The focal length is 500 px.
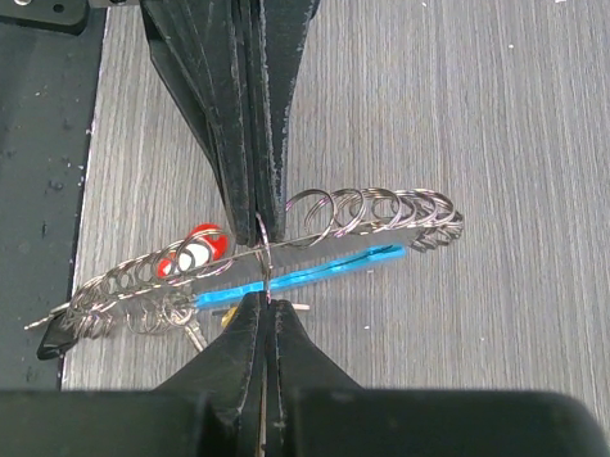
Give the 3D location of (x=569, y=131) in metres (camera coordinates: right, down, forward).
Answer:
(0.193, -0.071, 0.380)

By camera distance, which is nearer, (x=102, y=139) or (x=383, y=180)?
(x=102, y=139)

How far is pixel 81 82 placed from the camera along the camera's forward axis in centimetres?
29.6

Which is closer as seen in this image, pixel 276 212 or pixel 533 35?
pixel 276 212

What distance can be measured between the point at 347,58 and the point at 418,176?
0.306 ft

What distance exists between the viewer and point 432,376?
0.309 meters

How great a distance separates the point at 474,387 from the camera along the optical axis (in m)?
0.314

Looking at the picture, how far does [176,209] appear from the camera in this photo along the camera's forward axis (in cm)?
29.3

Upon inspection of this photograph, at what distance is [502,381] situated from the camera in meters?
0.320

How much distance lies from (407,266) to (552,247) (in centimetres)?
11.0

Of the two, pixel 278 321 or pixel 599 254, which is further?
pixel 599 254

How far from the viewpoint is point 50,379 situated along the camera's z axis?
0.255m

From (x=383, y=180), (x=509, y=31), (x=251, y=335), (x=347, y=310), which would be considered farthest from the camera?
(x=509, y=31)

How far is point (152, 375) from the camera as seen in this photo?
268 mm

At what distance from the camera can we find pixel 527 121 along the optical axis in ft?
1.223

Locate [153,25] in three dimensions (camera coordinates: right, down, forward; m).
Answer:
(-0.049, -0.065, 0.161)

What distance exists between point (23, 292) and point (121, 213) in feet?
0.221

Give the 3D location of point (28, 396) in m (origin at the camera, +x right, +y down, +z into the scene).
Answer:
(-0.019, 0.011, 0.033)

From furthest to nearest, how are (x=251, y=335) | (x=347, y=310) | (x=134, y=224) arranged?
1. (x=347, y=310)
2. (x=134, y=224)
3. (x=251, y=335)

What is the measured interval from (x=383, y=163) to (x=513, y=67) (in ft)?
0.441

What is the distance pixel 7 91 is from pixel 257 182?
219 millimetres

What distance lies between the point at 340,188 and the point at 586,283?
18.4cm

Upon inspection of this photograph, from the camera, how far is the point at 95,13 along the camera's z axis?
0.309m
